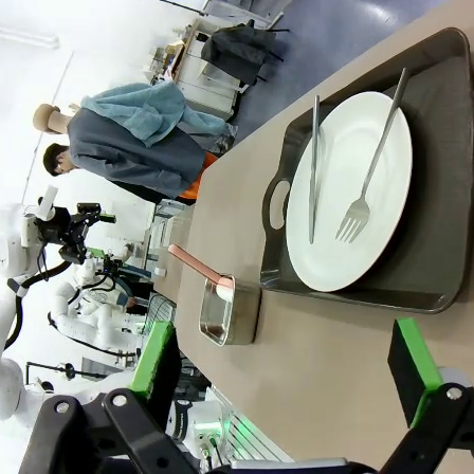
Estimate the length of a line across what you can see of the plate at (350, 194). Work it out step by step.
True size ≈ 25.4 cm
Edges: (318, 290), (380, 93)
Size in the image = √((380 − 318)² + (290 − 93)²) = 207 px
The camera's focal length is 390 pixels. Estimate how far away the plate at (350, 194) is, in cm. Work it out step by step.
Depth = focal length × true size / size in the image = 390 × 25.4 / 207 = 47.9 cm
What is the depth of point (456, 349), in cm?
30.0
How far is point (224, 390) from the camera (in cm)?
71.6
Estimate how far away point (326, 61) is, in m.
2.563
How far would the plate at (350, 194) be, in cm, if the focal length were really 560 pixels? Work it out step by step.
Depth = focal length × true size / size in the image = 560 × 25.4 / 207 = 68.7 cm
